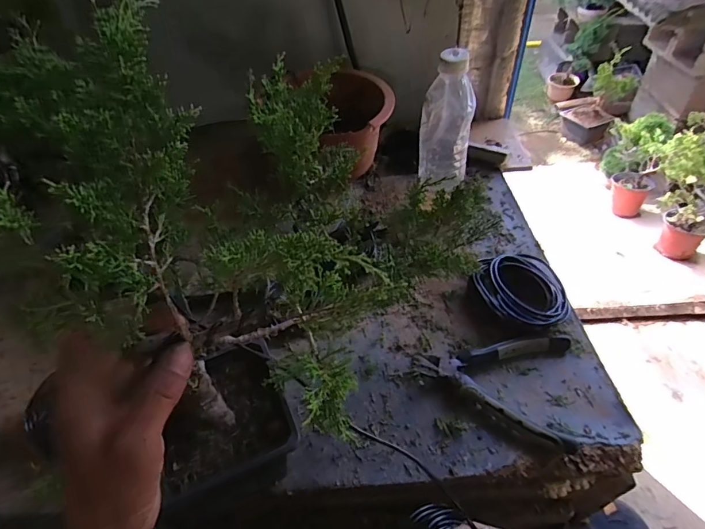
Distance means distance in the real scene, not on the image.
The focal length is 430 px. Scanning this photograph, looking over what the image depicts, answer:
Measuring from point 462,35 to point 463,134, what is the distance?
0.296m

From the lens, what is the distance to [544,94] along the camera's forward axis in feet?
7.983

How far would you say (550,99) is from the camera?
8.106 feet

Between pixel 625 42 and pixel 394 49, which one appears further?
pixel 625 42

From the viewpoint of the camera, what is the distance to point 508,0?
0.660 m

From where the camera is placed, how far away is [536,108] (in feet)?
7.882

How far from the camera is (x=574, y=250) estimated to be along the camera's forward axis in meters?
1.565

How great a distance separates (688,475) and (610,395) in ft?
3.526

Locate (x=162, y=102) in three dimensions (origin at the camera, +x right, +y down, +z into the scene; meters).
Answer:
(-0.097, -0.082, 0.216)

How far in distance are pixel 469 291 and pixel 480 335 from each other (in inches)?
2.04

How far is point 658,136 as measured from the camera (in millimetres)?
1521

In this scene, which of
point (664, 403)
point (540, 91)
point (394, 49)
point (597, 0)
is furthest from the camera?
point (540, 91)

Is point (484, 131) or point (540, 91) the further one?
point (540, 91)

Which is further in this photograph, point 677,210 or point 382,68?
point 677,210

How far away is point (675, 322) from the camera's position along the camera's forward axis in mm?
1216

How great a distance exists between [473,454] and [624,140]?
1.649 meters

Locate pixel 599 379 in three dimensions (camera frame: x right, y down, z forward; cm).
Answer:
(24.0, 11.2, 43.2)

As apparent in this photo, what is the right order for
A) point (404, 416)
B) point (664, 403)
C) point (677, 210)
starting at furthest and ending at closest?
point (677, 210), point (664, 403), point (404, 416)

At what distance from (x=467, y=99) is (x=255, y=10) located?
43.0cm

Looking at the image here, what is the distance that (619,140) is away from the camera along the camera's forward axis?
1665 mm

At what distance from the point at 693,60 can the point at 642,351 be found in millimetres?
1300

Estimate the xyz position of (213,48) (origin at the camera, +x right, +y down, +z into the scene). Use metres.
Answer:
(-0.243, -0.376, 0.746)

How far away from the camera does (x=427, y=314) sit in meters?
0.499
